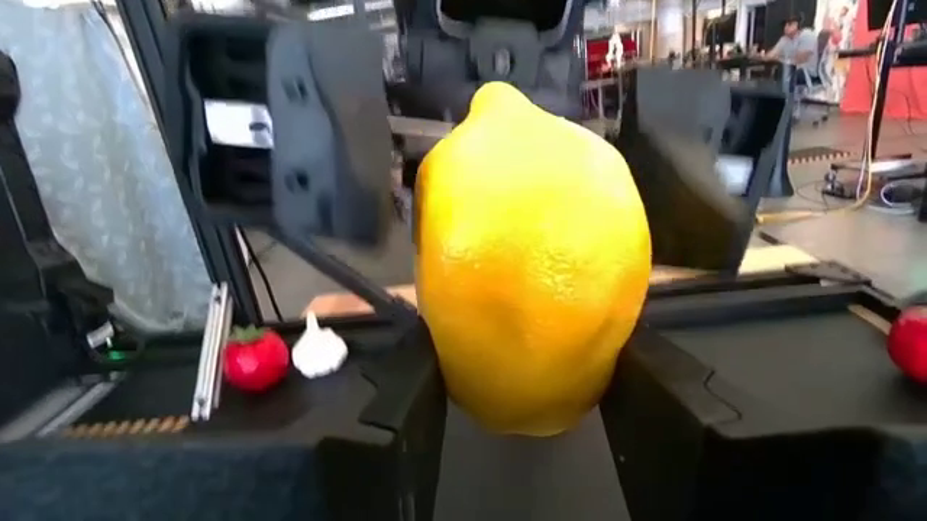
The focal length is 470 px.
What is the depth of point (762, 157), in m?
0.136
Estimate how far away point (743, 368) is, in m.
0.452
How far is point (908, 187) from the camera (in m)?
2.986
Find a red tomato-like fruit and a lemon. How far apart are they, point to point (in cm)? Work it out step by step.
Red tomato-like fruit: at (255, 355), depth ~ 50.4 cm
Lemon: at (532, 233), depth ~ 8.2 cm
Difference across the image ~ 26.0 cm
Depth difference = 50.4 - 8.2 = 42.2 cm
Distance = sqrt(difference across the image**2 + depth difference**2) = sqrt(26.0**2 + 42.2**2) = 49.6 cm
